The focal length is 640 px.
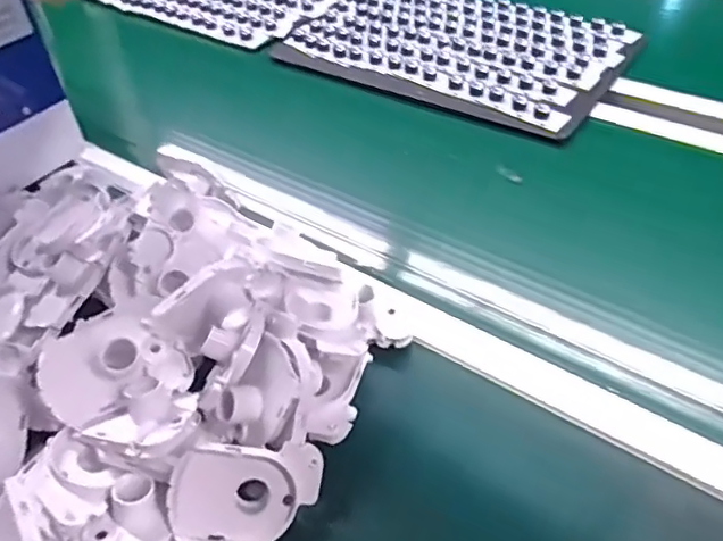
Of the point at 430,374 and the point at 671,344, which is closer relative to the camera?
the point at 430,374

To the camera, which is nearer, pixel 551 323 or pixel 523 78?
pixel 551 323

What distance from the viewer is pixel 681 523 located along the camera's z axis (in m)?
0.454

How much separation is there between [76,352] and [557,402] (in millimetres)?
378

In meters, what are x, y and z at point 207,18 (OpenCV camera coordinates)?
(-0.258, -0.423, 1.053)

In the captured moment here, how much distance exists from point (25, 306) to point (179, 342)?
0.168 metres

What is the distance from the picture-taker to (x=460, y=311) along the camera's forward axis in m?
0.596

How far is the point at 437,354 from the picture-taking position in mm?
566

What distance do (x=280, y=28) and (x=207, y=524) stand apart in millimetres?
799

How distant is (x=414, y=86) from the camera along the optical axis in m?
0.868

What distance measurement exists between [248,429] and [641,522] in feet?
0.954

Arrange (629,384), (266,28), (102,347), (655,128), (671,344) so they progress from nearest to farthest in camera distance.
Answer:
(102,347) → (629,384) → (671,344) → (655,128) → (266,28)

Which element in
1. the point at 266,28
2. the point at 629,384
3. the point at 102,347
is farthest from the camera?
the point at 266,28

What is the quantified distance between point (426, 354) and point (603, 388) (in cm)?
14.9

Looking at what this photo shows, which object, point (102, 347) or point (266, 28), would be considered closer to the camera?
point (102, 347)

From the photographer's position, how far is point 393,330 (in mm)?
573

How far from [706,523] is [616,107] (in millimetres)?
569

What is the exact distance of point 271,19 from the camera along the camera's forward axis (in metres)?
1.043

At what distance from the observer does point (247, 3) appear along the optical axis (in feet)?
3.551

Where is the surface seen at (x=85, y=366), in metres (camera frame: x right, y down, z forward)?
(-0.200, 0.069, 0.475)

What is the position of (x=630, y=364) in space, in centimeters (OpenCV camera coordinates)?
(23.3, 8.1, 55.9)

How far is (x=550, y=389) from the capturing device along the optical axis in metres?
0.544

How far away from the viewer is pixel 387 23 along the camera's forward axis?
1.000 m
